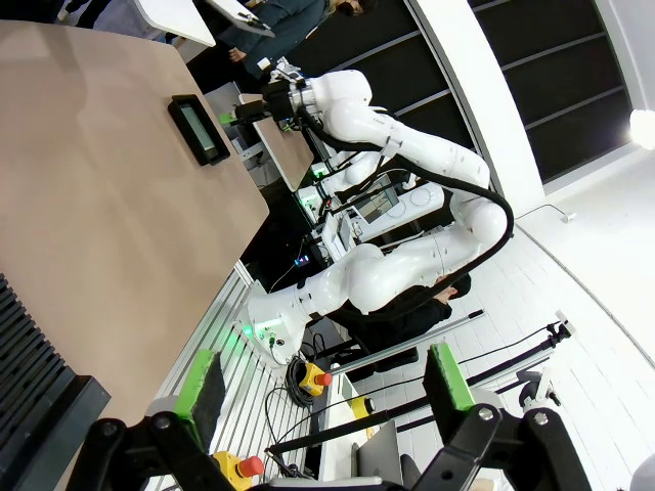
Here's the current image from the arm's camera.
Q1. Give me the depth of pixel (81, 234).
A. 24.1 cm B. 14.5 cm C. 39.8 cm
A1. C

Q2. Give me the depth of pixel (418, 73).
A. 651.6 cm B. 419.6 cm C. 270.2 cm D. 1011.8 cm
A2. B

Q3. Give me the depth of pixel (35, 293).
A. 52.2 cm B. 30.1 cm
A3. B

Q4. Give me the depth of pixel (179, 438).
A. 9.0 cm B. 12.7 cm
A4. A

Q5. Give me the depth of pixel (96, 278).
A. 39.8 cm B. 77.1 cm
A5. A

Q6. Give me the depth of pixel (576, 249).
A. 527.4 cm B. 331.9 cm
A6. B

